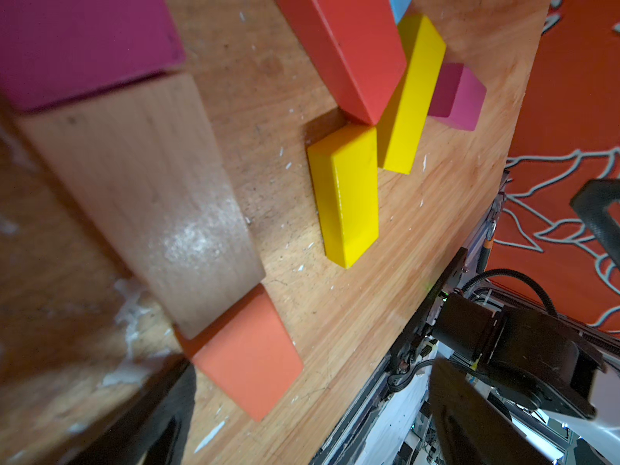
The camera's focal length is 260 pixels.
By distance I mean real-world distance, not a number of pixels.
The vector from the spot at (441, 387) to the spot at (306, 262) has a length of 6.8 cm.
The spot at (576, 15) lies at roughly 32.9 cm from the camera.
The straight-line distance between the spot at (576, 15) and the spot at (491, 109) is 23.6 cm.
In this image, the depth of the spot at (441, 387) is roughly 8.7 cm.
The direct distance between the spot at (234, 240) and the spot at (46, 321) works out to 4.5 cm.
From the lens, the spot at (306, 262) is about 12.5 cm away.
